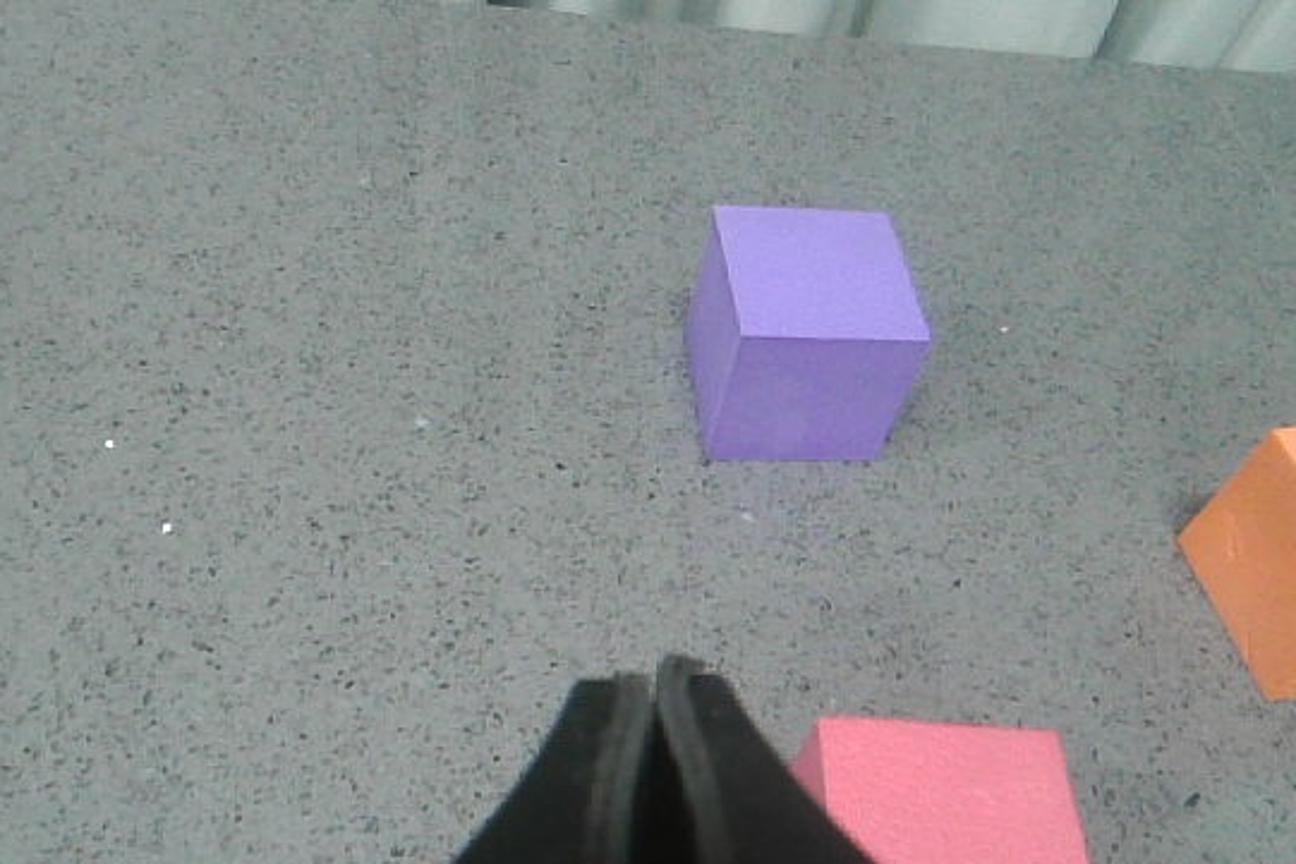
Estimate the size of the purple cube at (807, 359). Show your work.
Real size ≈ 8.3 cm
Edges: (807, 209), (807, 458)
Apparent size = 458 − 209 = 249 px
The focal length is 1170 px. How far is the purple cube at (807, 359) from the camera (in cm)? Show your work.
Depth = focal length × real size ÷ apparent size = 1170 × 8.3 ÷ 249 = 39.0 cm
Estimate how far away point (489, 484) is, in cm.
37.8
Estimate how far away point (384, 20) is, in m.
0.533
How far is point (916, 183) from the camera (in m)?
0.511
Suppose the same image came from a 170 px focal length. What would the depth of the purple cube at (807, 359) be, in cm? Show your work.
Depth = focal length × real size ÷ apparent size = 170 × 8.3 ÷ 249 = 5.7 cm
